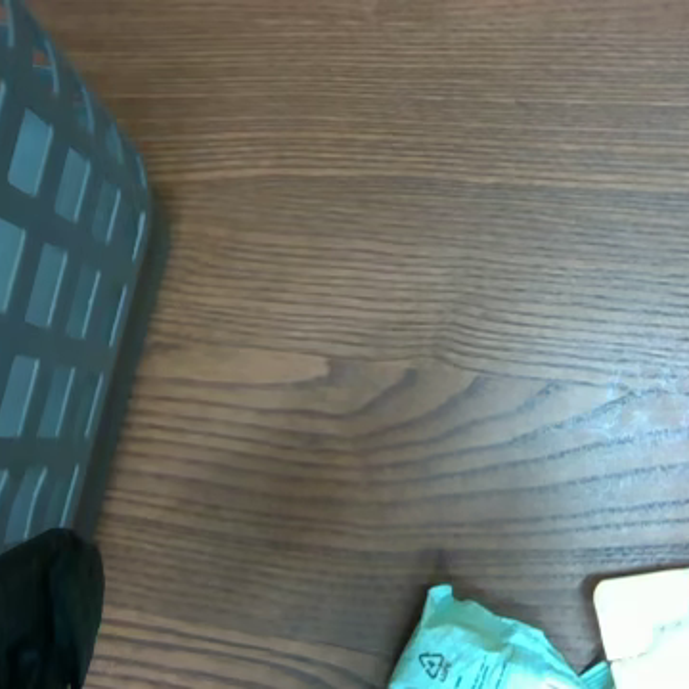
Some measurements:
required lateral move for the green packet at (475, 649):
Right.
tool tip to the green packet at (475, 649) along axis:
3.5 inches.
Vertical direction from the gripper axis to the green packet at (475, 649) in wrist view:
Down.
